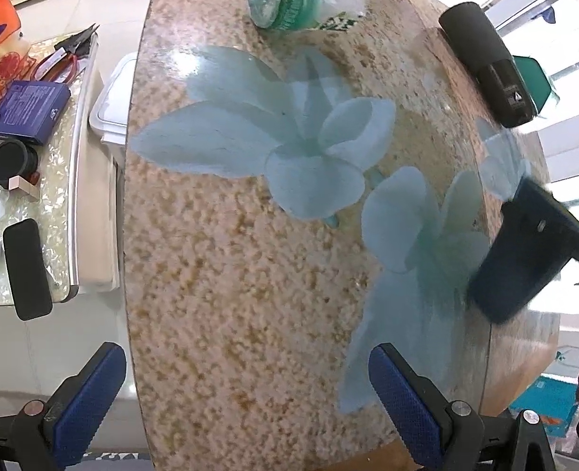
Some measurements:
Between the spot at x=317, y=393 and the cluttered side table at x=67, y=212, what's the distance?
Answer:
Approx. 17.6 inches
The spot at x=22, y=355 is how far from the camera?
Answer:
Approx. 24.2 inches
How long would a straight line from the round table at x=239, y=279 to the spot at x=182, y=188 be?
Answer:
Approx. 2.5 inches
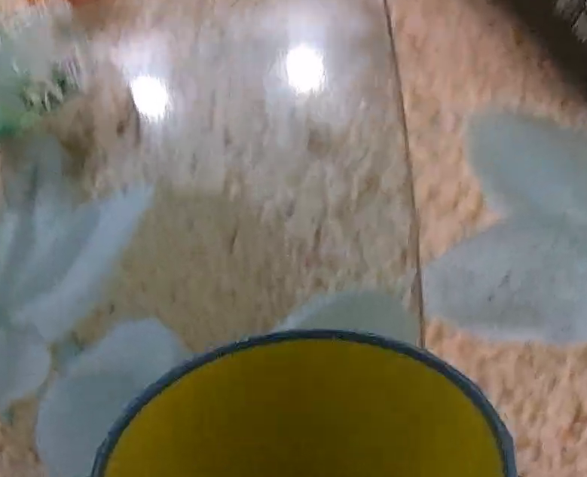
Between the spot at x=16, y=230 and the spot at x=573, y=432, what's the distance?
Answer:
Approx. 11.1 inches
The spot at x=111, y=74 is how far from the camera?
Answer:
Approx. 9.6 inches
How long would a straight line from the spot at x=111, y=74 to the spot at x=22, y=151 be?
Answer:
Approx. 2.7 inches
